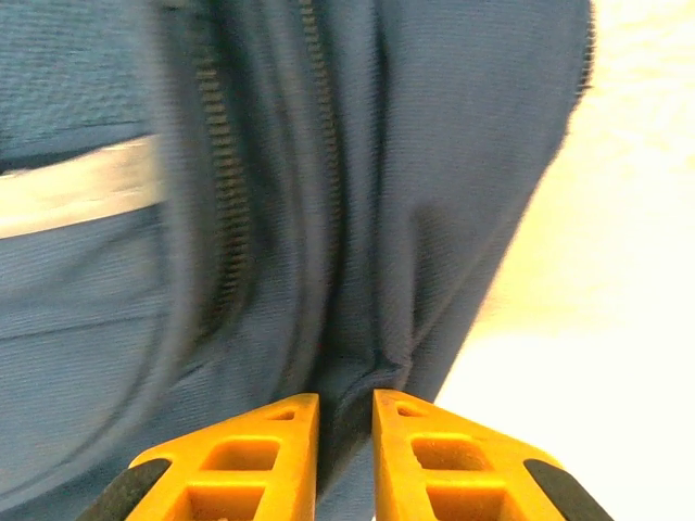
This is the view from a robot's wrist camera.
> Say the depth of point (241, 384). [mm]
96 mm
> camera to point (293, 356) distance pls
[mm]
94 mm
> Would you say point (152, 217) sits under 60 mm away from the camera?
no
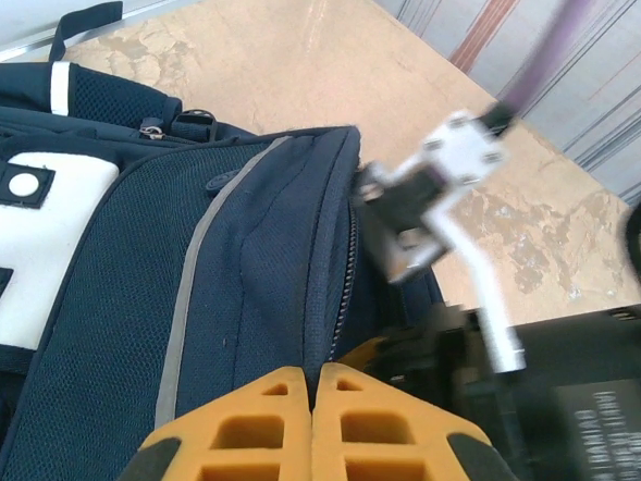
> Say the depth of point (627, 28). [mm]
460 mm
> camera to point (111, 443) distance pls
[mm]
165 mm
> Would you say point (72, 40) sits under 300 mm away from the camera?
no
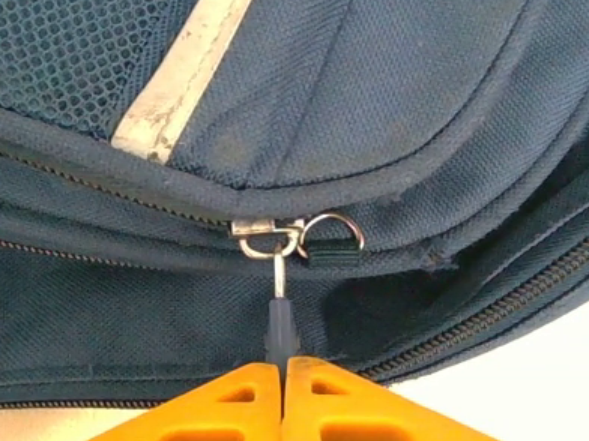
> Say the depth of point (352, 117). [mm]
111 mm
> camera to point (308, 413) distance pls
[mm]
75 mm
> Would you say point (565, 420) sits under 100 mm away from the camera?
no
